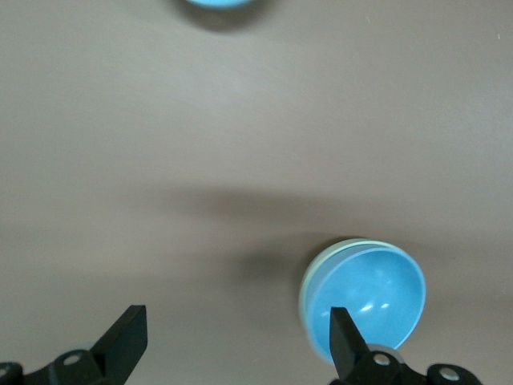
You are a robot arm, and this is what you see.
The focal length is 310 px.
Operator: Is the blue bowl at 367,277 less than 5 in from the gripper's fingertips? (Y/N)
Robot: N
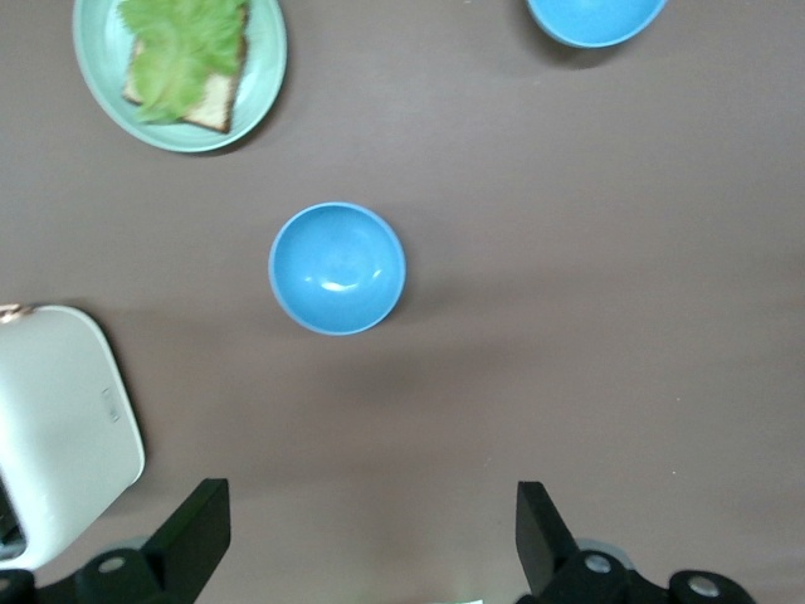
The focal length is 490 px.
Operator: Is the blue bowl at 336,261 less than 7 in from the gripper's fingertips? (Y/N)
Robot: N
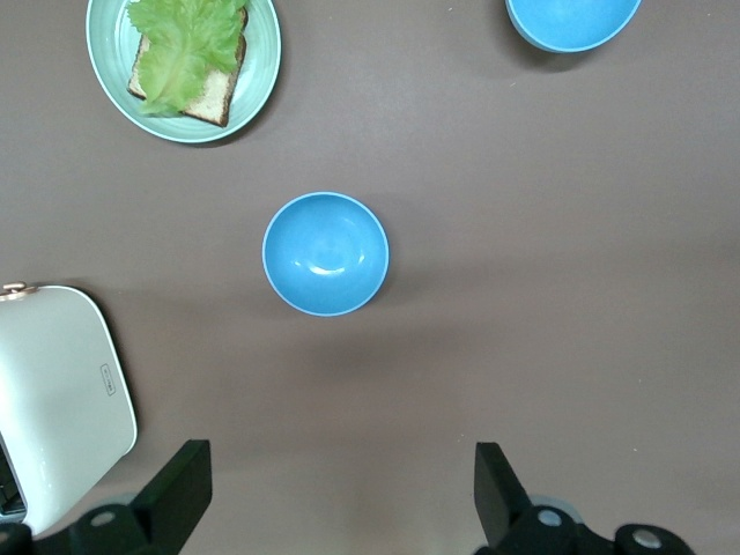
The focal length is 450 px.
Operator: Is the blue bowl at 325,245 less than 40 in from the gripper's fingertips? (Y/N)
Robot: Y
